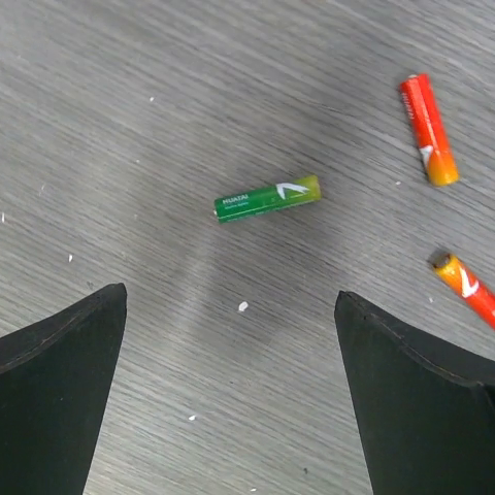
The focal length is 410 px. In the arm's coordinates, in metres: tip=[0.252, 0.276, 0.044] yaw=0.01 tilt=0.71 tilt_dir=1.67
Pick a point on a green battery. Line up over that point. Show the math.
Green battery: pixel (268, 197)
Where the gripper would land: (235, 277)
Error right in the image ≈ 0.013 m
Error up in the image ≈ 0.035 m
Image right, in the arm's axes = (cos(yaw), sin(yaw)) = (cos(0.01), sin(0.01)) = (1.000, 0.010)
Image up, in the arm's axes = (-sin(yaw), cos(yaw)) = (-0.010, 1.000)
Move = error right × image right + error up × image up = 0.013 × (1.000, 0.010) + 0.035 × (-0.010, 1.000) = (0.013, 0.035) m
Target = tip + move = (0.252, 0.276) + (0.013, 0.035) = (0.265, 0.311) m
Distance to move = √(0.013² + 0.035²) = 0.037 m
Lined up to begin with (within 0.02 m)? 0.037 ≥ 0.02, so no
